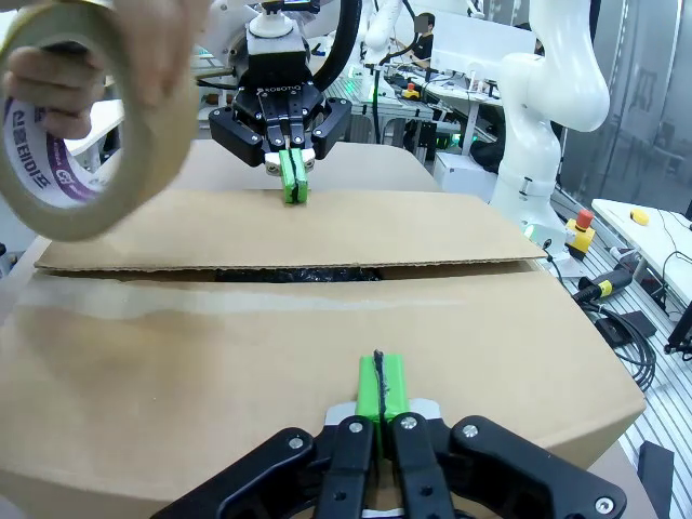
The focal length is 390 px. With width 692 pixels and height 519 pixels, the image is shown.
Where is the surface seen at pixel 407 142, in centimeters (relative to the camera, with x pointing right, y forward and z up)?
(38.2, 225.1, 72.9)

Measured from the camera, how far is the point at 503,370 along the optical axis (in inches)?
6.60

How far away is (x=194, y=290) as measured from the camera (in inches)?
7.67

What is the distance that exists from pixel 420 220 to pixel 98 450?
24.5 cm

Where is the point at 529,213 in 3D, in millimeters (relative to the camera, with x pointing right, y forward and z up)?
(342, 661, 92)

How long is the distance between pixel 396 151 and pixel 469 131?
156.0 centimetres

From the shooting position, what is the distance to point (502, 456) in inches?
3.24

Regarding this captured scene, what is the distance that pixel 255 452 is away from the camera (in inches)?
3.55

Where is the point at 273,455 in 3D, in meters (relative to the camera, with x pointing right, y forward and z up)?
(-0.018, 0.089, -0.048)

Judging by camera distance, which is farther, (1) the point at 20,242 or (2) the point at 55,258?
(1) the point at 20,242

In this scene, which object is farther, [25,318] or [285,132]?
[285,132]

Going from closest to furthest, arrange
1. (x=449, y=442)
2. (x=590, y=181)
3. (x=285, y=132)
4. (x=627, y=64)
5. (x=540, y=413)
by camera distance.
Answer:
(x=449, y=442), (x=540, y=413), (x=285, y=132), (x=627, y=64), (x=590, y=181)

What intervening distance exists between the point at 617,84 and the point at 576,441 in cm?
350.1

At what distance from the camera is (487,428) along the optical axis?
3.71 inches

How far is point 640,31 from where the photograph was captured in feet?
6.614

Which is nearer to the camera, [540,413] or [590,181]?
[540,413]

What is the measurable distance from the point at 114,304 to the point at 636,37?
141.07 inches

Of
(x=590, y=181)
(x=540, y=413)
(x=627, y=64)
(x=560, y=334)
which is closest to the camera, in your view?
(x=540, y=413)

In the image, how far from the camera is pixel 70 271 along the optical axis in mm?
194

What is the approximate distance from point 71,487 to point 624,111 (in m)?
3.608

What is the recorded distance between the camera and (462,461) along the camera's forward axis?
9.0cm

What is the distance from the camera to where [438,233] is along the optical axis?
0.874 feet

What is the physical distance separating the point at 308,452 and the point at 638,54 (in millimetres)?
3534
